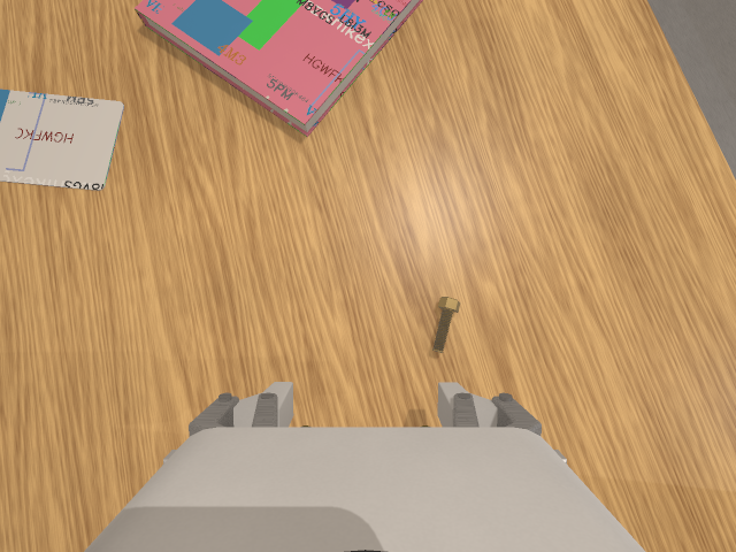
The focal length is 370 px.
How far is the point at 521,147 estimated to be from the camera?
0.217 meters

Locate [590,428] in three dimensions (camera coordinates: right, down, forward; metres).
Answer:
(0.112, 0.076, 0.187)

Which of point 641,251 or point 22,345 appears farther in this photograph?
point 641,251

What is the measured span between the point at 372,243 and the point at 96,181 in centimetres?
15.2

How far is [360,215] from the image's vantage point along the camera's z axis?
0.671ft

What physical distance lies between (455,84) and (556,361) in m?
0.168

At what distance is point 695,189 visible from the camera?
0.710 feet

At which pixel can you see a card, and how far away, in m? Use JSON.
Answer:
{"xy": [56, 139], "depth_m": 0.205}

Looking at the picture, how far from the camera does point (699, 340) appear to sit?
0.199m

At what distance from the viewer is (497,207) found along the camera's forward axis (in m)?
0.209

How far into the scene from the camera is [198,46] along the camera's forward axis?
0.207 metres

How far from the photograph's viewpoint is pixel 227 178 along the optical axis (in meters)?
0.206

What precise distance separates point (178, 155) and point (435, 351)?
0.175 meters

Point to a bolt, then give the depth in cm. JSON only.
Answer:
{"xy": [445, 321], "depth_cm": 18.8}

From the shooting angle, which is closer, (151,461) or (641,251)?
(151,461)

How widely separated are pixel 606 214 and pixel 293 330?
0.185 meters

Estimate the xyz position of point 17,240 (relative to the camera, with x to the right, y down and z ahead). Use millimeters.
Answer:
(-182, -18, 194)

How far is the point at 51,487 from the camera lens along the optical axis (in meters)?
0.172
